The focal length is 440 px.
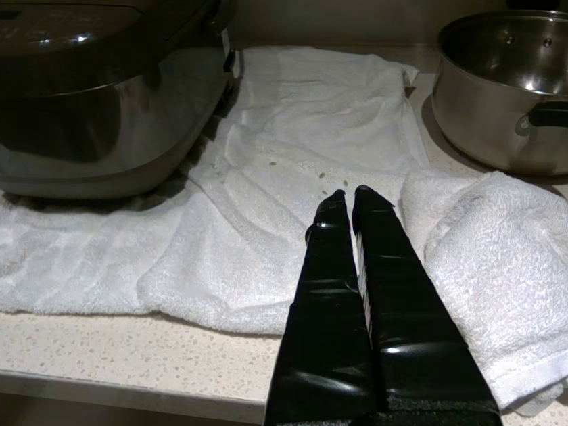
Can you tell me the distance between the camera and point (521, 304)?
29.8 cm

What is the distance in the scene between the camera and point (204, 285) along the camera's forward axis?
38.8 cm

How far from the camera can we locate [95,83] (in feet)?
1.24

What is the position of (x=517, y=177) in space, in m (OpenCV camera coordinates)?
(0.276, -0.042, 0.495)

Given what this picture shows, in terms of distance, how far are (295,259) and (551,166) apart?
31.0 cm

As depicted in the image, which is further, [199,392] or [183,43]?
[183,43]

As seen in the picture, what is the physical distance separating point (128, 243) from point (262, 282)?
5.74 inches

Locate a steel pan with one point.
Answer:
[546,89]

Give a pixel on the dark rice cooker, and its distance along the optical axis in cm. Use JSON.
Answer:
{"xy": [55, 79], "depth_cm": 37.0}

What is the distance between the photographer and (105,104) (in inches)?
15.37

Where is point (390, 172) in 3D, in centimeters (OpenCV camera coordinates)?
(12.3, -4.7, 49.7)

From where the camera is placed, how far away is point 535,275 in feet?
1.01

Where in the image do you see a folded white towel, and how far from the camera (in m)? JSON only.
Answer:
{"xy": [516, 275], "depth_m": 0.306}

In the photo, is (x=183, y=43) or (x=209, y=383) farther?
(x=183, y=43)

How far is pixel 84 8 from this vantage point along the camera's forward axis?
1.281 ft

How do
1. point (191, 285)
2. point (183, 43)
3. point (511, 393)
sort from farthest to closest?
point (183, 43) > point (191, 285) > point (511, 393)

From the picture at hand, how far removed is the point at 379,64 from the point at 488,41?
0.531 ft

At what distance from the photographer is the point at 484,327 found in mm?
290

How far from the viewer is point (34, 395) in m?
0.38

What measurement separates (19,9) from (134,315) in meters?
0.28
